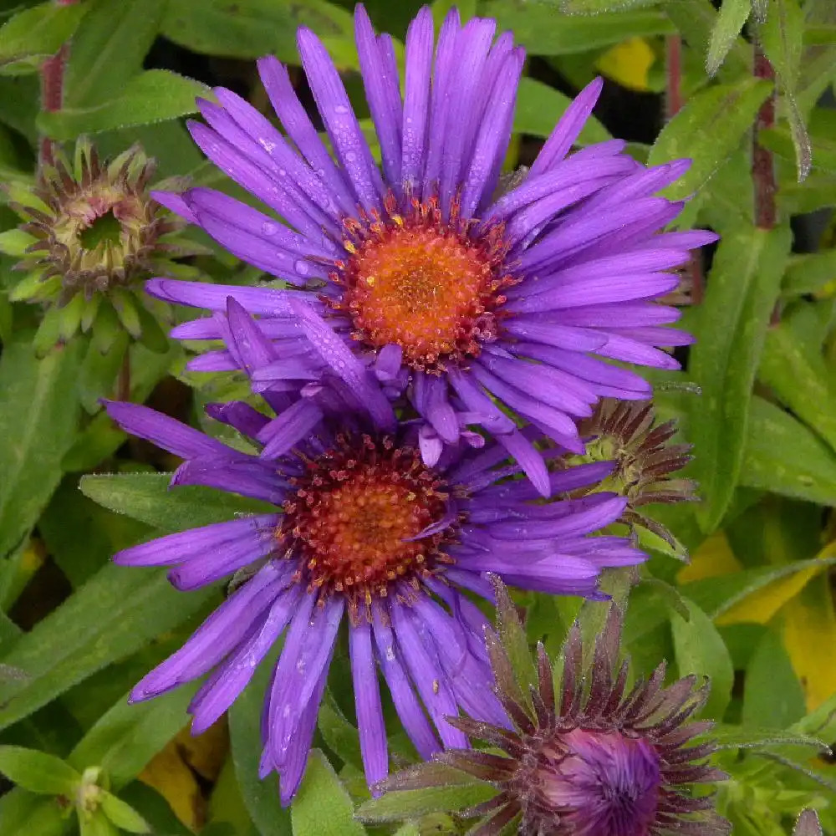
- what is distance of the green leaf at x=731, y=357 to the camera
Tell me briefly.
- Maybe 14.1 centimeters.
- The orange flower center at x=364, y=519 is how far from the camera? Tell me briefly.
- Somewhere near 12.2 centimeters.
- How far would I have to move to get from the surface at x=449, y=599 to the green leaf at x=731, y=357 in a straight line? Answer in a sentence.
- That's roughly 3.7 centimeters.
- In this image, is the purple petal at x=339, y=120 over 20 centimeters away from the camera?
- no
